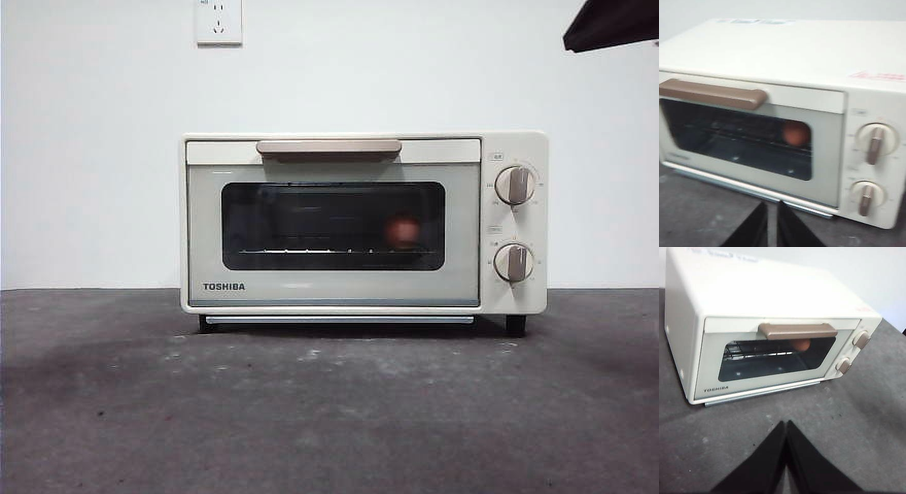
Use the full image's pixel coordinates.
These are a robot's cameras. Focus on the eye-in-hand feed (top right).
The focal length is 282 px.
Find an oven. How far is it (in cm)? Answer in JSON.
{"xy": [816, 55], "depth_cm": 31.8}
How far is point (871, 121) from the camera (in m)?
0.261
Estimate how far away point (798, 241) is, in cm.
8.5
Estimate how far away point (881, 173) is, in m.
0.290
